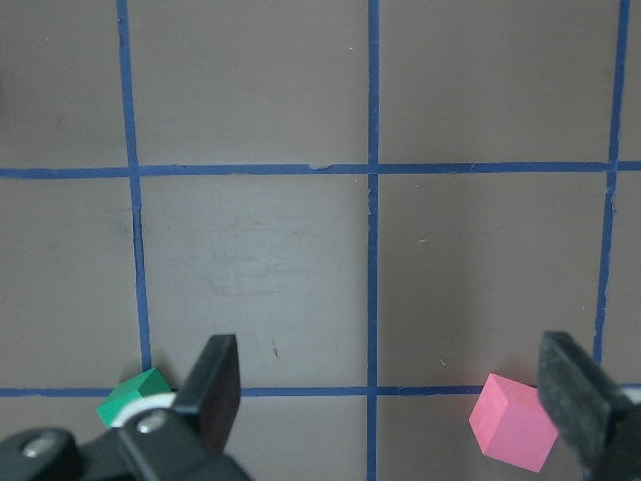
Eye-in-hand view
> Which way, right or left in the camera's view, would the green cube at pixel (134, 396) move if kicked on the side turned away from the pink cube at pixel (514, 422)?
right
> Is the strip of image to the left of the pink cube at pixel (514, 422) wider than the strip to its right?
yes
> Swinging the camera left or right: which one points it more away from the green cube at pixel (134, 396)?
right
